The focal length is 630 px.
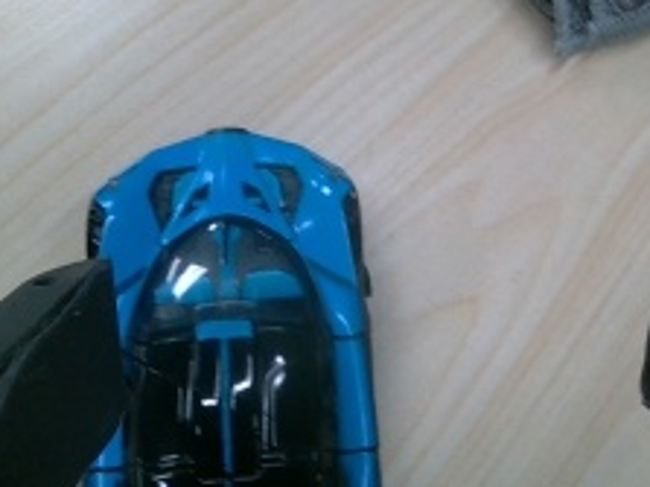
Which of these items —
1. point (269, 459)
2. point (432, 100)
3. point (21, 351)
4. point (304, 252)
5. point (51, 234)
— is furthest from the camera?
point (432, 100)

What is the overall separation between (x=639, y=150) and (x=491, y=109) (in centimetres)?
4.8

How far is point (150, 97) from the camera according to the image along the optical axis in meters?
0.195

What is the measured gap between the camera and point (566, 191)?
19.0 cm

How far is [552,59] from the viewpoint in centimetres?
21.0

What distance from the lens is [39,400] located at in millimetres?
71

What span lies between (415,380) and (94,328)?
100mm

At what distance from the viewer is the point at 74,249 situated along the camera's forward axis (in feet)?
0.572

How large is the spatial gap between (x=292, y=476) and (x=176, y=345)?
0.038 metres

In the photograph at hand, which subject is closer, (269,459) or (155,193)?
(269,459)

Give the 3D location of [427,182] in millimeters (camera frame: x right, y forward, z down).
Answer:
(30, 189, -18)

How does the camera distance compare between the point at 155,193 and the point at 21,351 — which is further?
the point at 155,193

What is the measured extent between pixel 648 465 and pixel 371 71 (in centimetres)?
13.8

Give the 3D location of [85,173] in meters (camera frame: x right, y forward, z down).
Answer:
(-0.070, 0.184, -0.020)

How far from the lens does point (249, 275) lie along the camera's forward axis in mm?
148

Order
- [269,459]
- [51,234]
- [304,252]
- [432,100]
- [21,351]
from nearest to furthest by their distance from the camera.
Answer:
[21,351] → [269,459] → [304,252] → [51,234] → [432,100]

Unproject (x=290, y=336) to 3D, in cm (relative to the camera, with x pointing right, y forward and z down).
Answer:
(-0.8, 14.1, 2.1)

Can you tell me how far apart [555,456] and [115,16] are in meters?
0.187

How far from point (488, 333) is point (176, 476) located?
8.9 cm

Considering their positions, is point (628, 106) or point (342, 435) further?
point (628, 106)

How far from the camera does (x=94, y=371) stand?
0.085 metres

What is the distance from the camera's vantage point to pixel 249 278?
0.148 metres

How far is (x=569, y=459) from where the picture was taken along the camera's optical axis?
160 millimetres
